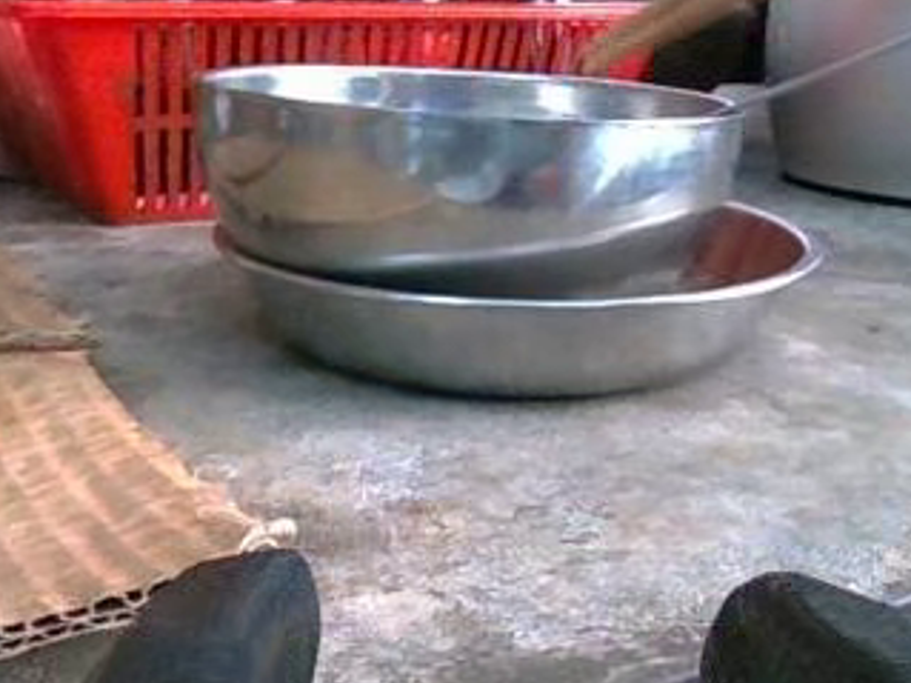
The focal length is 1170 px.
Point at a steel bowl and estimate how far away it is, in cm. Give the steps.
Location: (663, 327)
Edges: (265, 320), (776, 294)
Apparent span = sqrt((776 - 265)**2 + (320 - 294)**2) = 512 px
Real span ~ 12.9 cm
Distance = focal length * real span / apparent span = 1170 * 12.9 / 512 = 29.5 cm
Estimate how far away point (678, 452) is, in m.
0.259
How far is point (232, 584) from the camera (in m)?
0.094
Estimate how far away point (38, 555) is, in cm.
18.4
